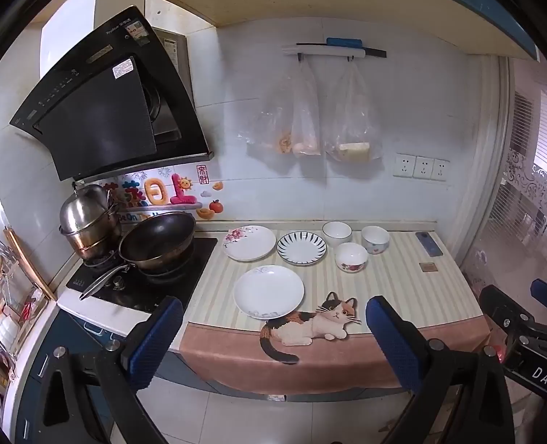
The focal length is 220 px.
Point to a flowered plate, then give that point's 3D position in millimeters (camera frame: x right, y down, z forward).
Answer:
(249,242), at (-97, 83, 890)

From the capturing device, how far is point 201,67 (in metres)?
0.605

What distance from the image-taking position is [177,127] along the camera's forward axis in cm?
64.8

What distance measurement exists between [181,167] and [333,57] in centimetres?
70.0

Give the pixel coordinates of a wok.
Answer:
(158, 243)

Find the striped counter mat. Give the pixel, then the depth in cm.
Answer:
(399,287), 63.3 cm

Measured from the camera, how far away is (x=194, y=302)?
64.9cm

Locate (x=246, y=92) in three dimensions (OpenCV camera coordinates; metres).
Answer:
(-0.090, -0.435, 0.655)

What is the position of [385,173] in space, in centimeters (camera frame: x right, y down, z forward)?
(42.6, -18.8, 76.4)

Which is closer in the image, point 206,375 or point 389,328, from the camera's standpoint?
point 389,328

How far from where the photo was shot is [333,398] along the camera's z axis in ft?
2.647

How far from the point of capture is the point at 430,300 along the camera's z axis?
0.565 m

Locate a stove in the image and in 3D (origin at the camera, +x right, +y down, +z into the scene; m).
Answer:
(144, 278), at (-0.493, 0.213, 0.731)

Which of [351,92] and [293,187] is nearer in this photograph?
[351,92]

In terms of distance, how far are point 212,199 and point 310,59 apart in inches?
25.94

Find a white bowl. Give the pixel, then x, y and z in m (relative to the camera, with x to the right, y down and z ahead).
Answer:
(337, 233), at (0.246, 0.043, 0.832)

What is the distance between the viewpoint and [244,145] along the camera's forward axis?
0.767m

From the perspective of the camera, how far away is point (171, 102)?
54.4 centimetres

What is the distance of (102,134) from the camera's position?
21.04 inches

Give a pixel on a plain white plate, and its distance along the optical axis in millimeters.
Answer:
(269, 291), 675 millimeters

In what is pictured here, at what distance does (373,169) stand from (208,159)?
1.958ft

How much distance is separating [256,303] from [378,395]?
0.926 m

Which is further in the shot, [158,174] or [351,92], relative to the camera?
[158,174]
